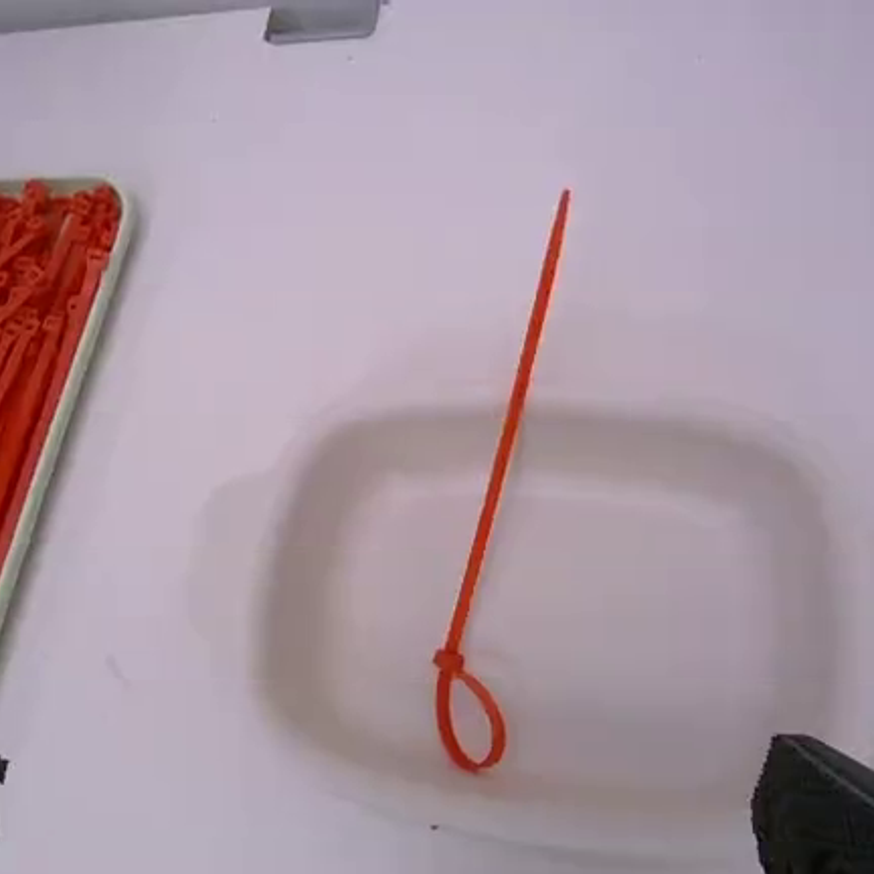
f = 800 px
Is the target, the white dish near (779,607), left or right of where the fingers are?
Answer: right
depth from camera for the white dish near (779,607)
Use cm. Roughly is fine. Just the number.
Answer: 27
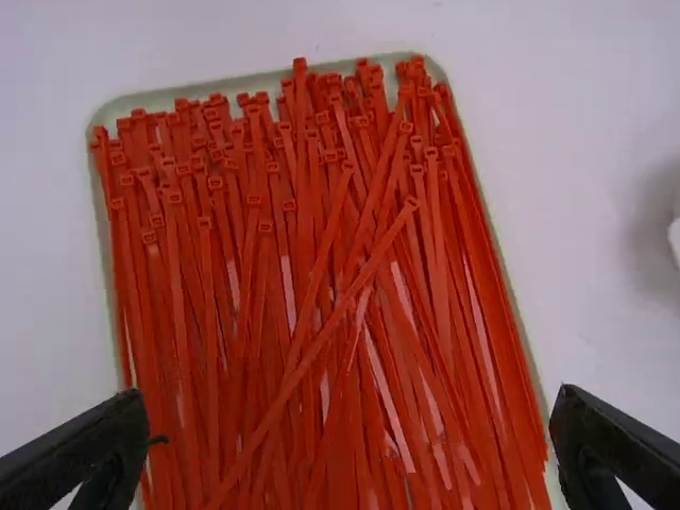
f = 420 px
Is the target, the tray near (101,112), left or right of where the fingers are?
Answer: left
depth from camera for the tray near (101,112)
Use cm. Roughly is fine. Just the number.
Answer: 29
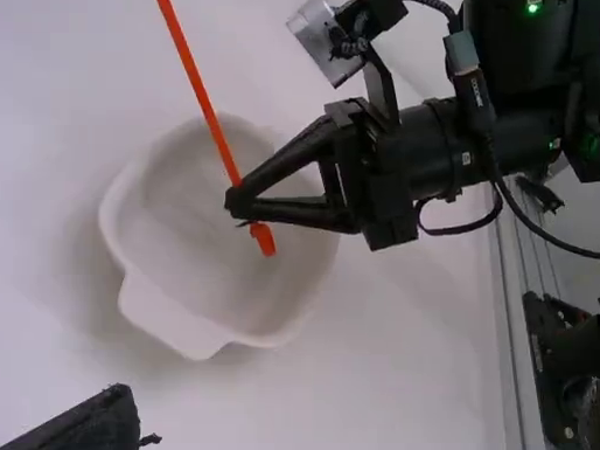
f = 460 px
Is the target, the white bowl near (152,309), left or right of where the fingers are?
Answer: left
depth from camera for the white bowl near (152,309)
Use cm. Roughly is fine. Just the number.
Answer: 23
